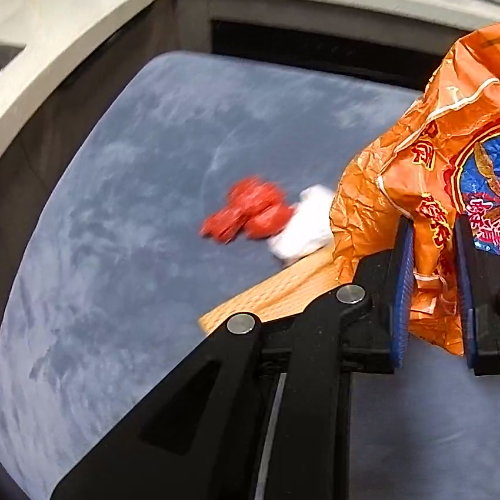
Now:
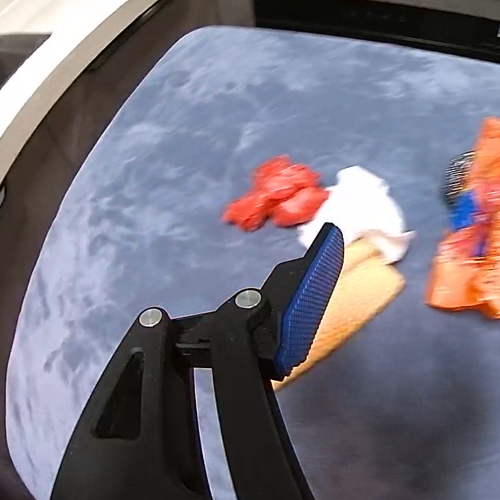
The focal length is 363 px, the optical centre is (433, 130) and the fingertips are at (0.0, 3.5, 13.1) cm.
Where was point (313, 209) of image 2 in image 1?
[281, 223]
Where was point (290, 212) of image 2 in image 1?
[262, 225]
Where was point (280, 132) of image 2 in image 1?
[247, 155]
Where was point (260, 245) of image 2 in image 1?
[234, 255]
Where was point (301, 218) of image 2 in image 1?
[271, 231]
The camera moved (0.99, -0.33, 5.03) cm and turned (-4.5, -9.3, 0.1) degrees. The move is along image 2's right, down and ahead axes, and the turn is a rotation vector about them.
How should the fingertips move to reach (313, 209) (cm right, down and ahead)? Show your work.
Same point in image 1: (281, 223)
Lens distortion: too large to triangulate
Depth: about 27.3 cm
Right of the camera: about -9.6 cm
Down from the camera: about 6.3 cm
From the fingertips = (right, down, depth) - fingertips = (-9.6, 6.3, 27.3) - (0.0, 3.5, 13.1) = (-9.6, 2.8, 14.2) cm
Between the fingers? no
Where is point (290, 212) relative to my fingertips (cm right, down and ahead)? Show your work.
Same point in image 1: (262, 225)
Lens distortion: too large to triangulate
Depth: about 26.4 cm
Right of the camera: about -11.2 cm
Down from the camera: about 6.4 cm
From the fingertips = (right, down, depth) - fingertips = (-11.2, 6.4, 26.4) - (0.0, 3.5, 13.1) = (-11.2, 2.9, 13.3) cm
Between the fingers? no
